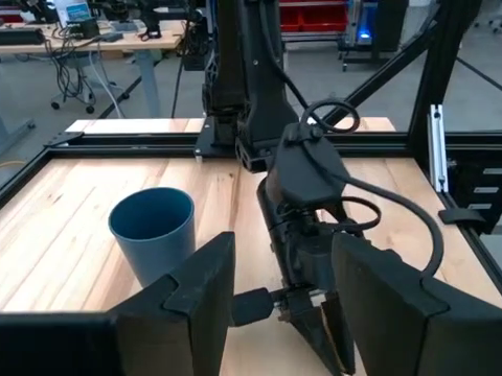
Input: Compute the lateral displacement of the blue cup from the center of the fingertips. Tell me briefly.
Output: About 13.3 centimeters left, I think.
